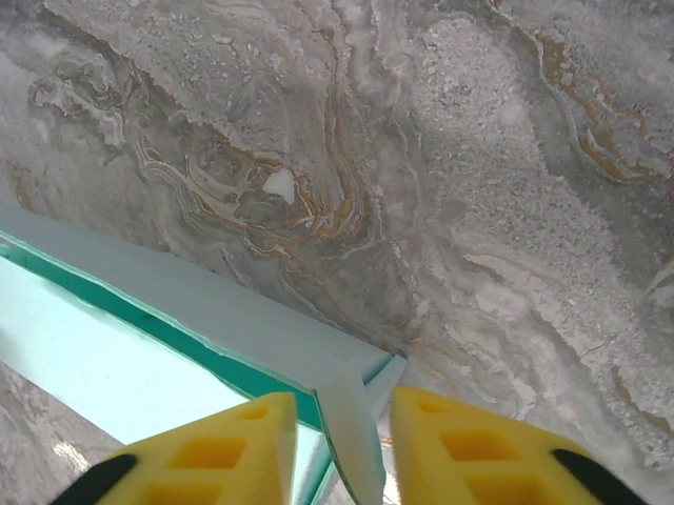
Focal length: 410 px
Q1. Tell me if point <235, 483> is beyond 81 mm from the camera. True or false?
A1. false

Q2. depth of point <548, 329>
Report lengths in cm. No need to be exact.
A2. 19 cm

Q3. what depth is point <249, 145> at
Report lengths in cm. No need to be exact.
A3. 25 cm

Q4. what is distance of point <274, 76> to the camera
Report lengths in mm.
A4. 244 mm

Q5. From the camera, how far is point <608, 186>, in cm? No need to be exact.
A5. 19 cm

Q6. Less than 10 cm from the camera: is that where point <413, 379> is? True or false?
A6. false

